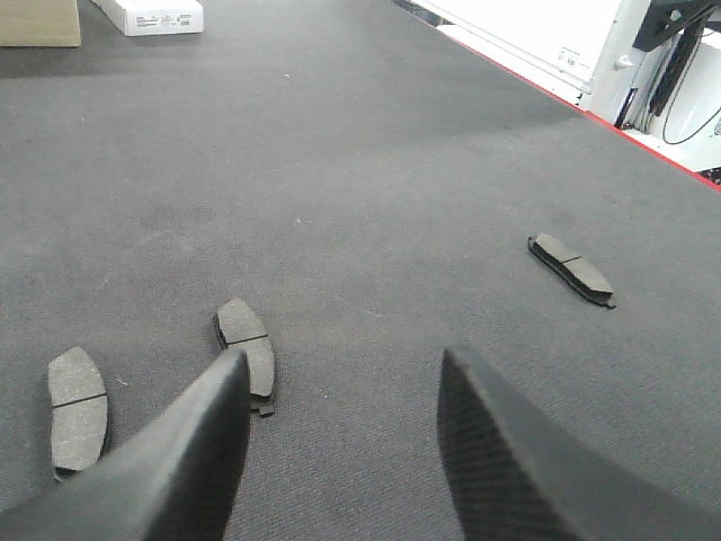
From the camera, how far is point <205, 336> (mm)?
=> 440
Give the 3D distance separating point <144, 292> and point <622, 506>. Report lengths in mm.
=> 443
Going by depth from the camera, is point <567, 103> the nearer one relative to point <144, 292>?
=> No
